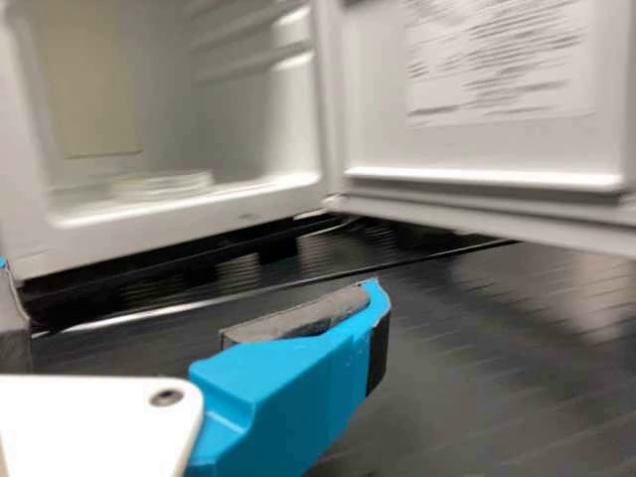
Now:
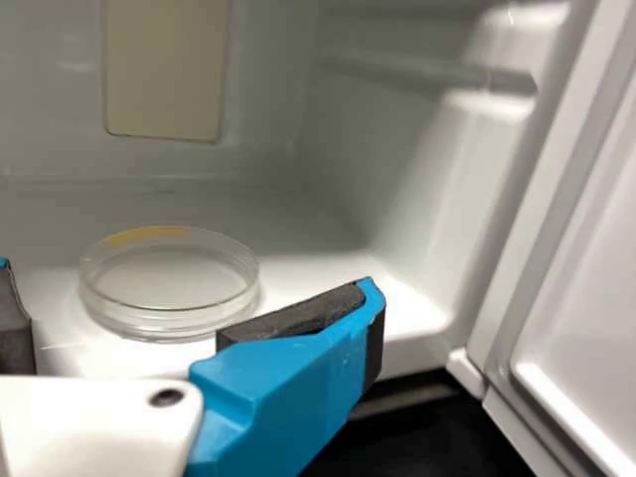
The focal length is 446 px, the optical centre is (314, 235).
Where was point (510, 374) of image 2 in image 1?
[349, 180]
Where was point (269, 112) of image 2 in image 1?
[172, 122]
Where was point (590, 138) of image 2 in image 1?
[341, 53]
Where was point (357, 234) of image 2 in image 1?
[255, 171]
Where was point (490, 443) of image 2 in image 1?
[359, 238]
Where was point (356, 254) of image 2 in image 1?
[258, 177]
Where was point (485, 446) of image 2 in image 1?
[357, 240]
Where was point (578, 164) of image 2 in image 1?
[340, 66]
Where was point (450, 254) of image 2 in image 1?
[306, 142]
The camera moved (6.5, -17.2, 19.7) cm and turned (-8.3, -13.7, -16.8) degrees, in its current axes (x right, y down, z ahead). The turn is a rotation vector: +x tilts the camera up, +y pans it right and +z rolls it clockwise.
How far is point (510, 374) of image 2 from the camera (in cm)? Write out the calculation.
Same point in image 1: (349, 180)
Lens distortion: small
Without the rotation = (349, 180) rotated by (8.3, 13.7, 16.8) degrees = (488, 139)
Parallax in y = 139 - 374 = -235 px
Pixels from centre = 139 - 235 = -96 px
Depth = (focal length · move down - pixels from centre · move ahead) / parallax = (446 · (-17.2) - (-96) · 19.7) / (-235) = (-7671.2 - (-1891.2)) / (-235) = -5780 / (-235) = 24.6 cm
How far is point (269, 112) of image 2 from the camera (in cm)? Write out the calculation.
Same point in image 1: (172, 122)
Lens distortion: small
Without the rotation = (172, 122) rotated by (8.3, 13.7, 16.8) degrees = (326, 34)
Parallax in y = 34 - 112 = -78 px
Pixels from centre = 34 - 235 = -201 px
Depth = (focal length · move down - pixels from centre · move ahead) / parallax = (446 · (-17.2) - (-201) · 19.7) / (-78) = (-7671.2 - (-3959.7)) / (-78) = -3711.5 / (-78) = 47.6 cm
